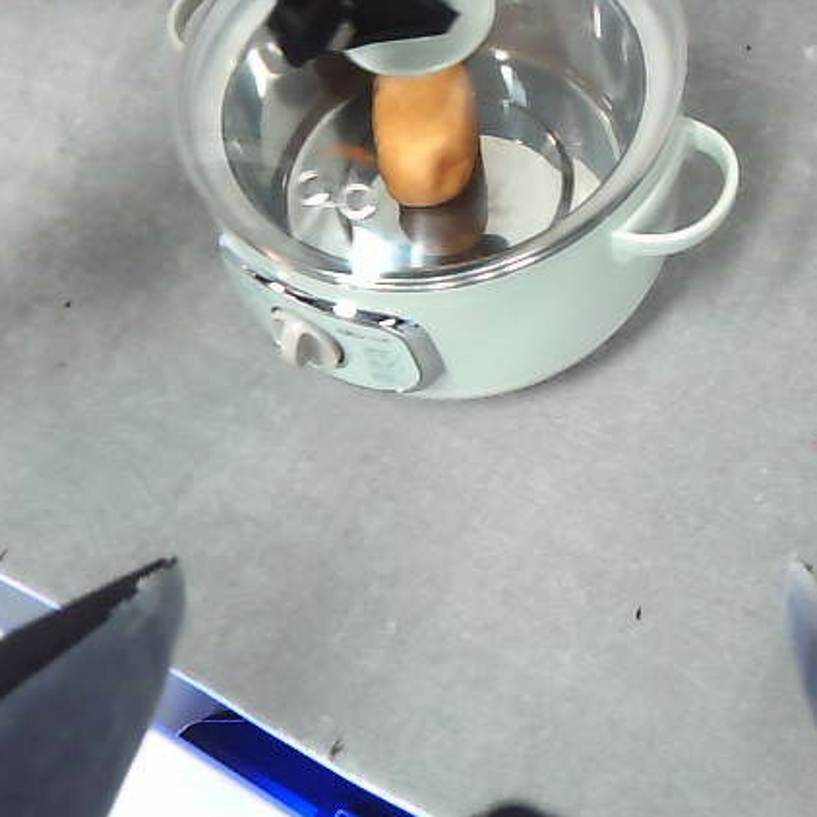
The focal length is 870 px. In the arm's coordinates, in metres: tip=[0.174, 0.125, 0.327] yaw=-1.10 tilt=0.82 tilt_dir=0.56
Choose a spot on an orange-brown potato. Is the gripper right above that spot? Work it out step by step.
Orange-brown potato: pixel (424, 130)
Spot straight below the gripper: (552, 752)
Error right in the image ≈ -0.056 m
Error up in the image ≈ 0.270 m
Image right, in the arm's axes = (cos(yaw), sin(yaw)) = (cos(-1.10), sin(-1.10)) = (0.454, -0.891)
Image up, in the arm's axes = (-sin(yaw), cos(yaw)) = (0.891, 0.454)
Move = error right · image right + error up · image up = -0.056 · (0.454, -0.891) + 0.270 · (0.891, 0.454) = (0.215, 0.172) m
Goal = tip + move = (0.174, 0.125) + (0.215, 0.172) = (0.389, 0.297) m
Length of the move = √(0.215² + 0.172²) = 0.275 m
Lined up (within 0.02 m)? 0.275 ≥ 0.02, so no
